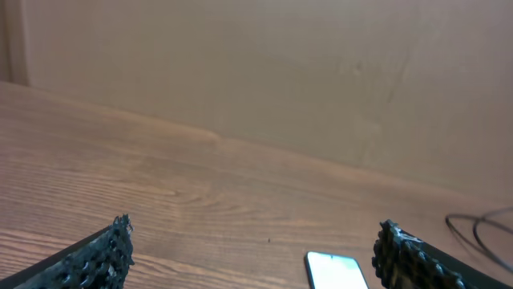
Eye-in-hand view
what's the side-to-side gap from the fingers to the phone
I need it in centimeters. Right by 9.9 centimeters
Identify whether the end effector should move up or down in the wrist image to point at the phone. Down
